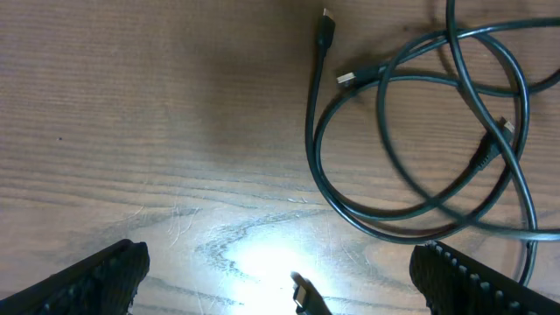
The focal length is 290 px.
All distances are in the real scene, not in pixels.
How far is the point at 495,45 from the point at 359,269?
21.7cm

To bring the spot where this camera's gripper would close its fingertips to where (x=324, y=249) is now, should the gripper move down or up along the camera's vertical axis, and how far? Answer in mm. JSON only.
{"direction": "down", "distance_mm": 43}

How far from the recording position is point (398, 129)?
0.233m

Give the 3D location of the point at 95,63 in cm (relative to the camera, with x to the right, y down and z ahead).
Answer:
(-14.3, -7.2, 21.5)

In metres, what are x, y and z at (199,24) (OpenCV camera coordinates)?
(-0.064, -0.103, 0.218)

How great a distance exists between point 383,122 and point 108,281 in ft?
0.694

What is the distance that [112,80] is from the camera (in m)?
0.217

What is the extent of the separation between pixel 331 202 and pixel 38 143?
0.763 feet

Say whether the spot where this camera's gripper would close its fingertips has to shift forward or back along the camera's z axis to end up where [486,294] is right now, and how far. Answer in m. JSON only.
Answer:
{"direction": "back", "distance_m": 0.030}

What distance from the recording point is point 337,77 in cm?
22.7

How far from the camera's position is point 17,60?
21.2 cm

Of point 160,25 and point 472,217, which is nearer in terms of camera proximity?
point 160,25

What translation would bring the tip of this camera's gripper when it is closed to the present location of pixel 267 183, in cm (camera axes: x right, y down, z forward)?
(-1.1, -1.3, 13.4)

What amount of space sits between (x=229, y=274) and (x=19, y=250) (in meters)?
0.165

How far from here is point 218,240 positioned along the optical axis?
230mm

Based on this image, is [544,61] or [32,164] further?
[544,61]

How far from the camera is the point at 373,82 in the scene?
227 millimetres

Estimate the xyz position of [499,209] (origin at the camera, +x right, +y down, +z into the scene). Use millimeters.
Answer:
(187, 45, 243)

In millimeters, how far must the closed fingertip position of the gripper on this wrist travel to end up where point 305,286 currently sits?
161

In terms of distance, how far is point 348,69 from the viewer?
22.7cm

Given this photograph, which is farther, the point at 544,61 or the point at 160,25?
the point at 544,61

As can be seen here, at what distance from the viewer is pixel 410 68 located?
0.230 metres

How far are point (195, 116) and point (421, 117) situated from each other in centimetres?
18.3

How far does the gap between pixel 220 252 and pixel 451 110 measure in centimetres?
22.3

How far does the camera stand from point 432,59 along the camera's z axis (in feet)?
0.758
